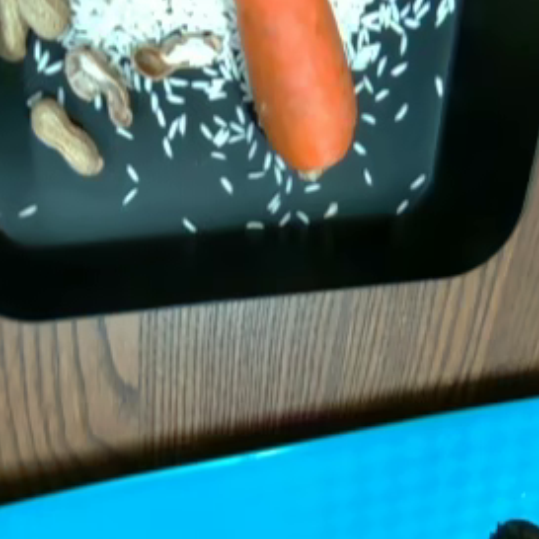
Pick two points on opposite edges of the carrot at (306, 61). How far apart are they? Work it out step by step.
Real size ≈ 2.9 cm
Edges: (248, 73), (343, 54)
Apparent size = √((343 − 248)² + (73 − 54)²) = 97 px
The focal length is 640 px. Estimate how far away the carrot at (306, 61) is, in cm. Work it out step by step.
Distance = focal length × real size / apparent size = 640 × 2.9 / 97 = 19.1 cm
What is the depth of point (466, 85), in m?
0.222
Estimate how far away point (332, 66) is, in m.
0.191
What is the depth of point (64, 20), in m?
0.190
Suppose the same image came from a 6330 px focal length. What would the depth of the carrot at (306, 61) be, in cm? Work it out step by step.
Distance = focal length × real size / apparent size = 6330 × 2.9 / 97 = 189.2 cm
